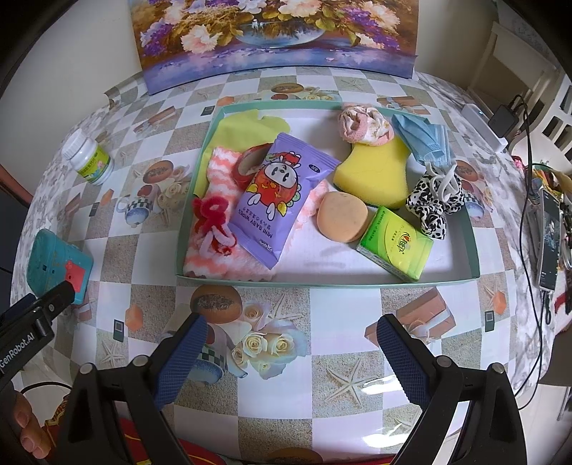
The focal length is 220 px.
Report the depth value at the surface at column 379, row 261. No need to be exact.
Looks like 187mm.
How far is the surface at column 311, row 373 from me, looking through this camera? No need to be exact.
Around 171mm.
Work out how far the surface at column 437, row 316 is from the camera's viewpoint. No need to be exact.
The camera is 179mm from the surface at column 437, row 316.
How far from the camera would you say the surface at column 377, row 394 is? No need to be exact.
159mm or so.
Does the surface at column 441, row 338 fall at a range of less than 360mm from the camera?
yep
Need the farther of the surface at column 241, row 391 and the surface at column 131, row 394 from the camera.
The surface at column 241, row 391 is deeper.
